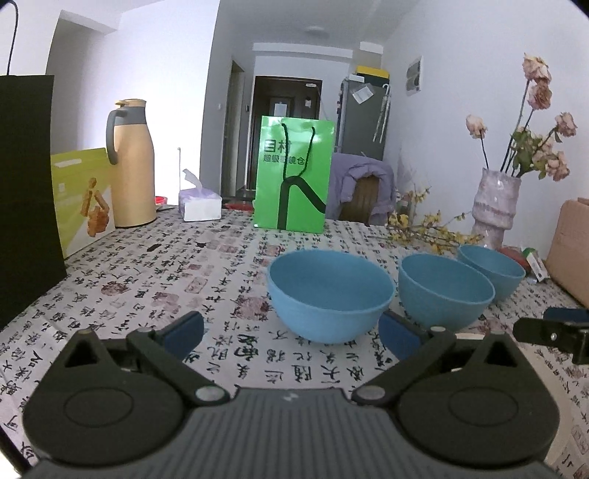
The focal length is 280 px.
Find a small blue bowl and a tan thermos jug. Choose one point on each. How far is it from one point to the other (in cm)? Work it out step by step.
Small blue bowl: pixel (330, 296), depth ≈ 38.9 cm
Tan thermos jug: pixel (129, 147), depth ≈ 55.5 cm
Difference across the image ≈ 54.7 cm
Depth difference = 55.5 - 38.9 = 16.6 cm
Total distance = √(difference across the image² + depth difference²) = √(54.7² + 16.6²) = 57.2 cm
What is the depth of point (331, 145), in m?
0.63
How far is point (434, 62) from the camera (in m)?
1.64
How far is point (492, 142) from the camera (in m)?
1.09
